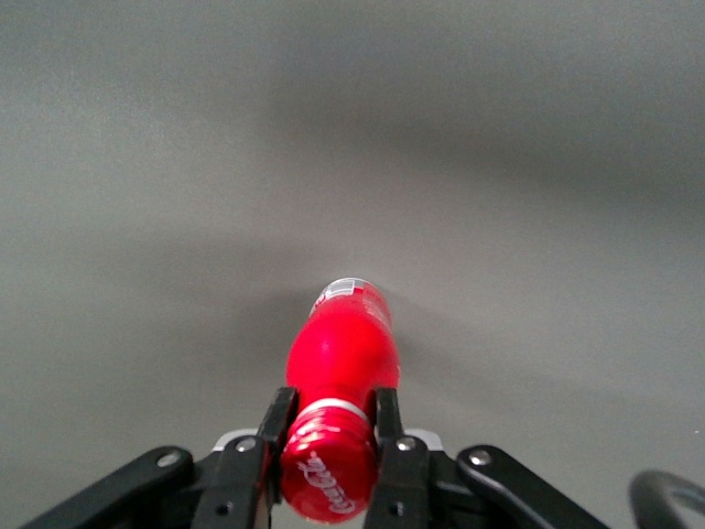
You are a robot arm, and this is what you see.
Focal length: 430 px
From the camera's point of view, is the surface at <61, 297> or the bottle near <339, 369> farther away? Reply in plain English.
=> From the camera's viewpoint, the farther of the bottle near <339, 369> and the surface at <61, 297> is the surface at <61, 297>.
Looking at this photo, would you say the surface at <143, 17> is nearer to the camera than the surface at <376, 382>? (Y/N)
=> N
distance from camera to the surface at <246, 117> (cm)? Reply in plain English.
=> The distance from the camera to the surface at <246, 117> is 27.2 centimetres.
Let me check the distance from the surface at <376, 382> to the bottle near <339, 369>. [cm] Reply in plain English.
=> The surface at <376, 382> and the bottle near <339, 369> are 1.6 centimetres apart.
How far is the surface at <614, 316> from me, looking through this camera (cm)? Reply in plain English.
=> By my estimate, the surface at <614, 316> is 28.7 centimetres from the camera.
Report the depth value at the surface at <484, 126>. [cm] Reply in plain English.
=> The range from the camera to the surface at <484, 126> is 27.2 centimetres.
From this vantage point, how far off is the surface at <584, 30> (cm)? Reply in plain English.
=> From the viewpoint of this photo, the surface at <584, 30> is 26.4 centimetres away.
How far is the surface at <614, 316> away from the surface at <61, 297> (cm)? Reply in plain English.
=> The straight-line distance between the surface at <614, 316> and the surface at <61, 297> is 37.9 centimetres.
